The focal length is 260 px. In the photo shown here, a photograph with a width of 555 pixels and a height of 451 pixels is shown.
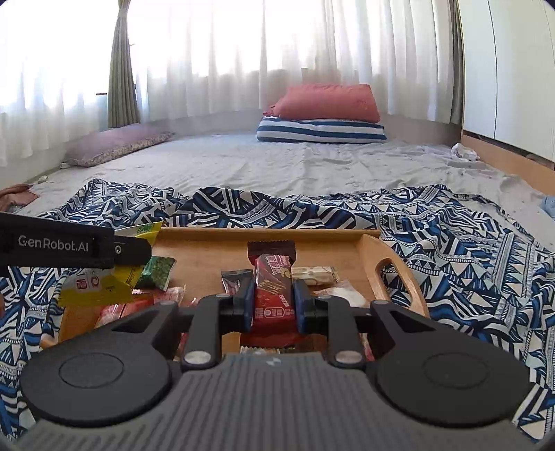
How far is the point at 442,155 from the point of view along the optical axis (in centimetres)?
100.1

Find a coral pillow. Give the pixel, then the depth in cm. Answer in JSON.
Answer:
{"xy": [330, 102], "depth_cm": 117.6}

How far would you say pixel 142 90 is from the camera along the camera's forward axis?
1.505 m

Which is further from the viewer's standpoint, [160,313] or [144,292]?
[144,292]

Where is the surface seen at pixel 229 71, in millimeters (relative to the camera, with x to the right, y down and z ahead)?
(-284, -947, 1433)

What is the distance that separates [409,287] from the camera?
0.764 feet

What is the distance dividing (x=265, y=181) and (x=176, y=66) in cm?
137.6

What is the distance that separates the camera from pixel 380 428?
0.033 meters

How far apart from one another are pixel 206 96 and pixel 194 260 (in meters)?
1.505

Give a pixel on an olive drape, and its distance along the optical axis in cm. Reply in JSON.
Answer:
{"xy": [121, 69], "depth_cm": 130.5}

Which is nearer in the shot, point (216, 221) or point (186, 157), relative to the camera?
point (216, 221)

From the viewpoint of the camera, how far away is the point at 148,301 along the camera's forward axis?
234 mm

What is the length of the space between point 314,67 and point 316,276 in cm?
152.1

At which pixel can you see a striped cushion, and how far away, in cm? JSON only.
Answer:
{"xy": [320, 130], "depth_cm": 116.2}

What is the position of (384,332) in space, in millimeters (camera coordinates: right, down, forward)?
(34, 34, 69)

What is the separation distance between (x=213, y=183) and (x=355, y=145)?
2.538ft

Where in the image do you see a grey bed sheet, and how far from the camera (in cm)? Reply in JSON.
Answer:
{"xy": [277, 162], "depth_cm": 83.2}

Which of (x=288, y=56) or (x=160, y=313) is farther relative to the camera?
(x=288, y=56)

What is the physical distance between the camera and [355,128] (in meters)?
1.163

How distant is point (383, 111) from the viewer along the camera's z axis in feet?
4.628

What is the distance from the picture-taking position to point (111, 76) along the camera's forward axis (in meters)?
1.281
